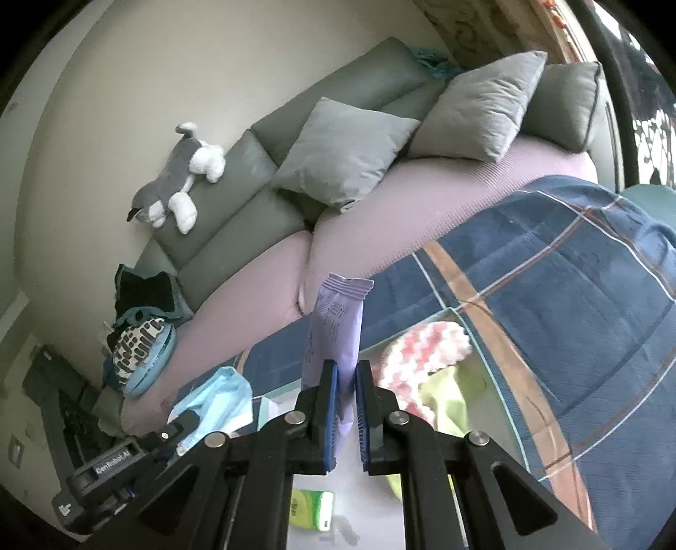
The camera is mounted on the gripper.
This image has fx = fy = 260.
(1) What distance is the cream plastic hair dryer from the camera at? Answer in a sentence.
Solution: I can't find the cream plastic hair dryer in this picture.
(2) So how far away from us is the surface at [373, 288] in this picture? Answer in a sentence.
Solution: The surface at [373, 288] has a depth from the camera of 16.4 inches.
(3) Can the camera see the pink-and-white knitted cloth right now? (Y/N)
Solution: Y
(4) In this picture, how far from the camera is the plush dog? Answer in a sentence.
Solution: The plush dog sits 36.7 inches from the camera.
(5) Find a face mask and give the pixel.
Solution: [220, 398]
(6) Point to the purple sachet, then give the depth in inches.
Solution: [336, 326], 4.6 inches
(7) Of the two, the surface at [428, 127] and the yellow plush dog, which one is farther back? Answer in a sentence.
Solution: I'd need a view that shows the yellow plush dog, and this one doesn't.
